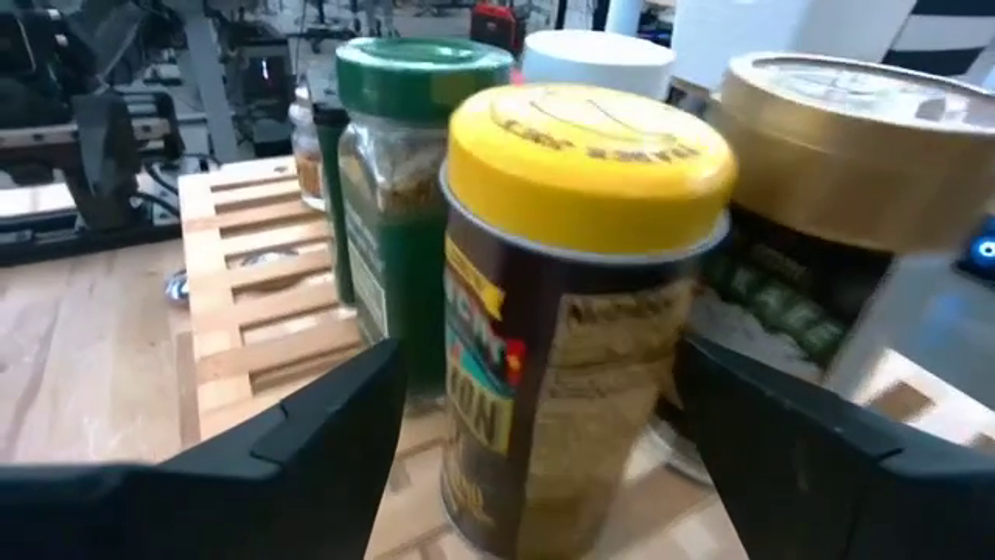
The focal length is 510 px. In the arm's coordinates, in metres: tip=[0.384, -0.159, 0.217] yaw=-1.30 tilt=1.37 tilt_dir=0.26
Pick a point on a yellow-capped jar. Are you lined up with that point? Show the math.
Yellow-capped jar: pixel (579, 313)
Where the gripper would land, going straight down: (545, 366)
Error right in the image ≈ 0.000 m
Error up in the image ≈ -0.018 m, after correcting for the viewing angle (in raw pixels, the point is above the landing spot)
Image right, in the arm's axes = (cos(yaw), sin(yaw)) = (cos(-1.30), sin(-1.30)) = (0.267, -0.964)
Image up, in the arm's axes = (-sin(yaw), cos(yaw)) = (0.964, 0.267)
Move = error right * image right + error up * image up = 0.000 * (0.267, -0.964) + (-0.018) * (0.964, 0.267) = (-0.017, -0.005) m
Goal = tip + move = (0.384, -0.159) + (-0.017, -0.005) = (0.367, -0.164) m
Length of the move = sqrt((-0.017)^2 + (-0.005)^2) = 0.018 m
Lined up (within 0.02 m)? 0.018 < 0.02, so yes
